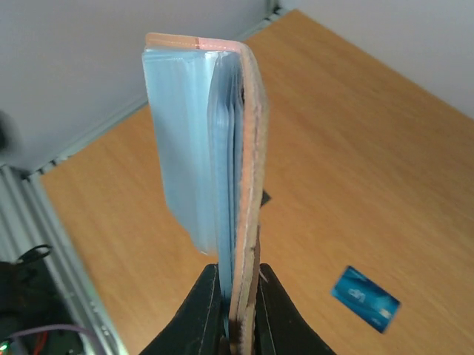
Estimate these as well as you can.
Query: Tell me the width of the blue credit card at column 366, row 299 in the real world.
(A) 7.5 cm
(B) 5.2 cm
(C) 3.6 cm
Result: (B) 5.2 cm
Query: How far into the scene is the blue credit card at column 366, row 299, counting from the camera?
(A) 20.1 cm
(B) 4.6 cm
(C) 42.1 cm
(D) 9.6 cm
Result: (C) 42.1 cm
